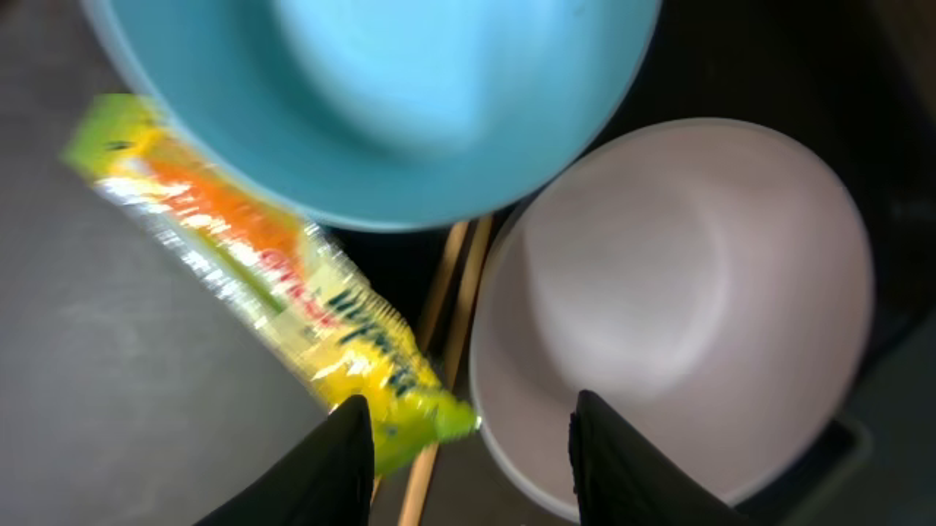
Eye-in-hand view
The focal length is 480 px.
how far do the fingers have to go forward to get to the light-blue bowl at x=199, y=53
Tell me briefly.
Roughly 5.1 centimetres.
How far should I advance the hand so its fingertips are level with the white bowl at x=674, y=300? Tell me briefly.
About 8.4 centimetres along the axis.
In which direction and by how much should the end effector translate sideways to align with the white bowl at x=674, y=300? Tell me briefly.
Maybe 7.9 centimetres right.
what correction lines the end effector up with the light-blue bowl at x=199, y=53? horizontal and vertical
Answer in a sentence.
Move 6.3 centimetres left and 7.0 centimetres up.
